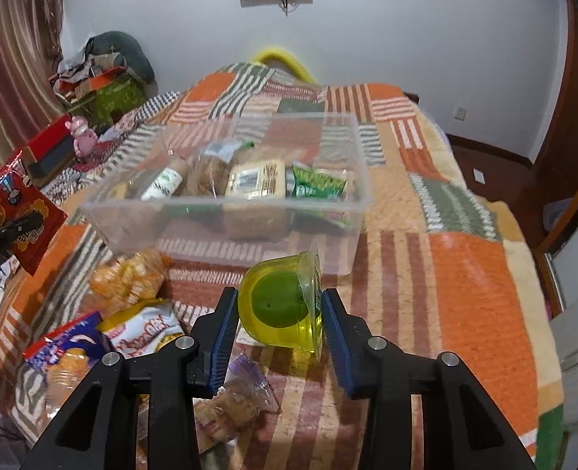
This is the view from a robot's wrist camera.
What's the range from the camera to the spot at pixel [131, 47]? Roughly 1062 mm.
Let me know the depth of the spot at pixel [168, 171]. Roughly 268 mm.
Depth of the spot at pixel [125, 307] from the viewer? Roughly 137 mm.
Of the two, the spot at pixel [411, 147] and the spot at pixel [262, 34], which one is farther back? The spot at pixel [262, 34].
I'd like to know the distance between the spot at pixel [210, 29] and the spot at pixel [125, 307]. Roughly 1663 mm.
